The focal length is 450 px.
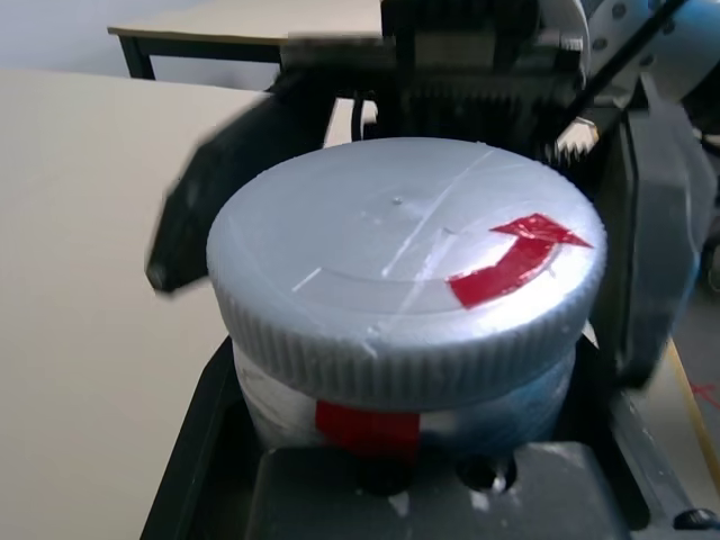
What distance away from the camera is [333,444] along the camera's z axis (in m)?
0.065

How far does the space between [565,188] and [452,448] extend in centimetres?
4.8

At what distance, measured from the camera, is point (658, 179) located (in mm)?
91

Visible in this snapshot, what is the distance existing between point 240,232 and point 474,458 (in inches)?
1.91

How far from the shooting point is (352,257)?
0.066 metres

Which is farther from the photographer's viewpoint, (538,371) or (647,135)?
(647,135)

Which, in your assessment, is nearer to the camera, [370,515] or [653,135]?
[370,515]

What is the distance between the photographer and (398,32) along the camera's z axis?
0.431 ft

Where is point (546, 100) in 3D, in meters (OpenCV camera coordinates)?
(0.055, -0.051, 0.131)

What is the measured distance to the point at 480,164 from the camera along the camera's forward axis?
0.084m

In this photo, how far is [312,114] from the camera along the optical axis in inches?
5.58

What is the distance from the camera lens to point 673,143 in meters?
0.099

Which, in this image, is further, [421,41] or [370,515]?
[421,41]

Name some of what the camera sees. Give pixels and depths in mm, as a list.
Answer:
- red arrow (509, 270): 61 mm

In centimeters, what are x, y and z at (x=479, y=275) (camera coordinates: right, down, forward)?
(1.7, 0.0, 6.1)

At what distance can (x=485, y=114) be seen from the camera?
139mm
